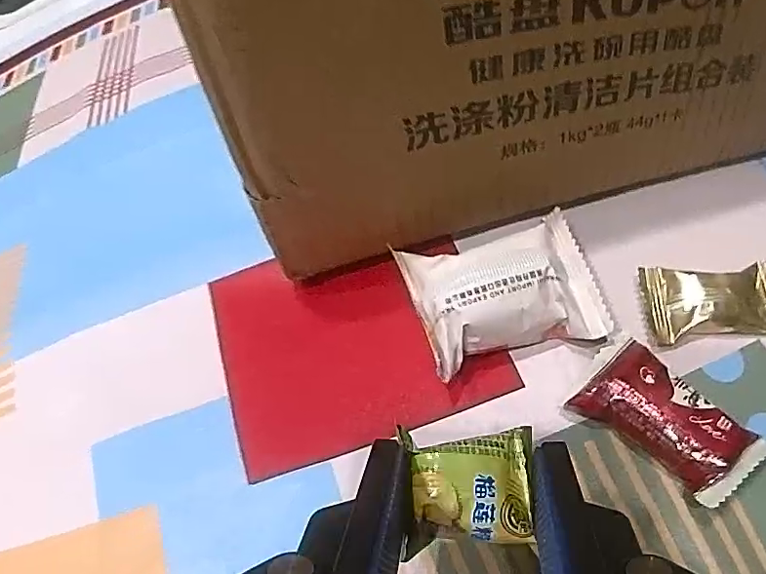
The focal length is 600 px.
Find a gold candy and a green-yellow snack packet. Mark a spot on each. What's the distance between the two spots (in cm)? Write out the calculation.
Gold candy: pixel (683, 301), depth ≈ 20.0 cm
Green-yellow snack packet: pixel (472, 486), depth ≈ 11.3 cm
Difference across the image ≈ 8.3 cm
Depth difference = 20.0 − 11.3 = 8.7 cm
Total distance = √(difference across the image² + depth difference²) = √(8.3² + 8.7²) = 12.0 cm
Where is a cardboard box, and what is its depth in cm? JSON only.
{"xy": [462, 2], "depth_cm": 14.4}
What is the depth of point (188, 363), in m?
0.204
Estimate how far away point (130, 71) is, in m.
0.323
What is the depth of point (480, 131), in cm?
18.4
